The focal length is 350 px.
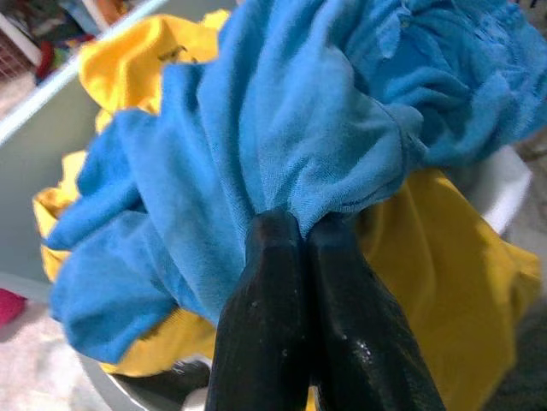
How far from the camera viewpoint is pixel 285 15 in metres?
0.157

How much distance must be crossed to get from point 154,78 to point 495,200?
267 mm

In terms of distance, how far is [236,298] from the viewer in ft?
0.220

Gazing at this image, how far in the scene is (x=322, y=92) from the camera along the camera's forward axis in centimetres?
11.8

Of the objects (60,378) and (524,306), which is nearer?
(524,306)

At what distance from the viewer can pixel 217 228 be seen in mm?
126

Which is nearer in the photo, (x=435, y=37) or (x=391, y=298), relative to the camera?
(x=391, y=298)

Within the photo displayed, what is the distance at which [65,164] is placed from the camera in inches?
11.99

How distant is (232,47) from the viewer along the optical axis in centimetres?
15.1

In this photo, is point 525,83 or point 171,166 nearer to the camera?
point 171,166

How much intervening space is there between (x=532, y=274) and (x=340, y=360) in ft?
0.607

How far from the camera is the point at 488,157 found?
22.1cm

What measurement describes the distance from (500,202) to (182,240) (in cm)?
18.8

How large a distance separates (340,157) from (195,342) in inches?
5.26

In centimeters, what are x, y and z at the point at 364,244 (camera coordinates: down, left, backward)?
(1.9, -4.3, -16.9)

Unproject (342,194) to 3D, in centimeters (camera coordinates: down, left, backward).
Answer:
(-0.3, -1.8, -9.6)

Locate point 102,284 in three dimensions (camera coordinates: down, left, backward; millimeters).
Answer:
(39, 85, -171)

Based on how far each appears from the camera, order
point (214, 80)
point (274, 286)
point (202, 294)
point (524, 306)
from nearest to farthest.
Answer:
point (274, 286) → point (202, 294) → point (214, 80) → point (524, 306)

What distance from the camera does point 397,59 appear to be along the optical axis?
0.198 m

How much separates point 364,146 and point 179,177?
0.075 metres

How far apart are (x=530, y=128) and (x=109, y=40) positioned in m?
0.320

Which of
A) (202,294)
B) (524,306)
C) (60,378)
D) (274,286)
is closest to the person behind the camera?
(274,286)

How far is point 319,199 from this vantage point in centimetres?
9.4
